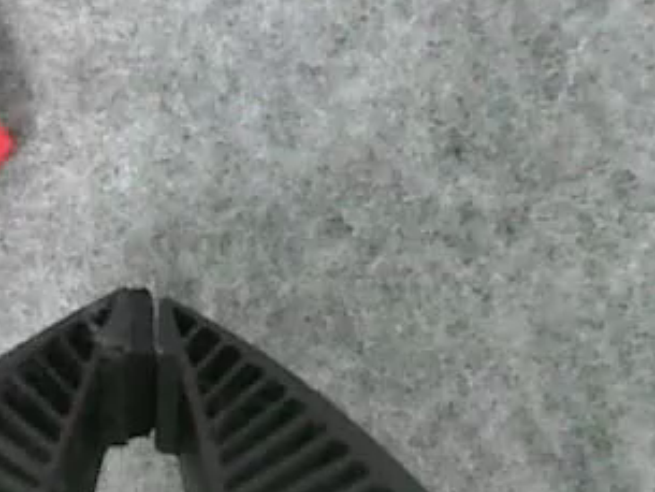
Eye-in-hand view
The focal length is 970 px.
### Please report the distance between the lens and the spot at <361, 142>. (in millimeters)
~139 mm

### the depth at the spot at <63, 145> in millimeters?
~136 mm

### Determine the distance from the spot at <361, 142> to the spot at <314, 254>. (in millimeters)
~17 mm

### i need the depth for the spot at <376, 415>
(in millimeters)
~139 mm

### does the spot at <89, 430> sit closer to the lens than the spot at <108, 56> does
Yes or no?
yes

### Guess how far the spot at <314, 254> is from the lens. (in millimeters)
~139 mm

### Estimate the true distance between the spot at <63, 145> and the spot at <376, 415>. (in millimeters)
~59 mm

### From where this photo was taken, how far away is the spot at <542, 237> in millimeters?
~141 mm

